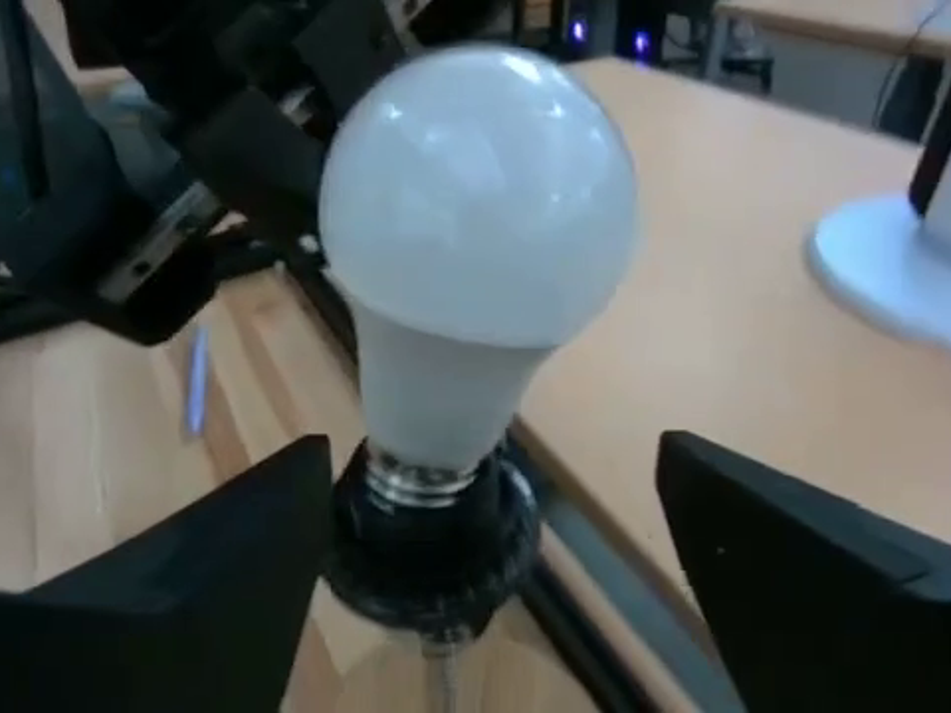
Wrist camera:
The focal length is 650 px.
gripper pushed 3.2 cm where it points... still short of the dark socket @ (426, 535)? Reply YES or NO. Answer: YES
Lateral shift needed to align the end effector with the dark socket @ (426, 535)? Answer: For the fingers to line up with the dark socket @ (426, 535), the hand should shift 0.7 in left.
